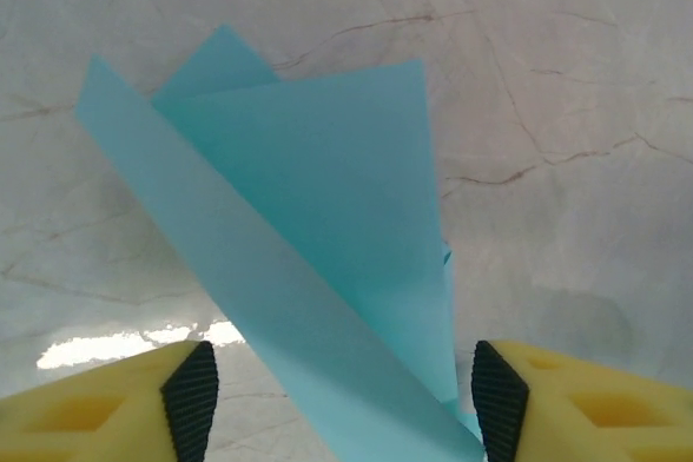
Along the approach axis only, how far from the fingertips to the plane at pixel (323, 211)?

Something like 31 mm.

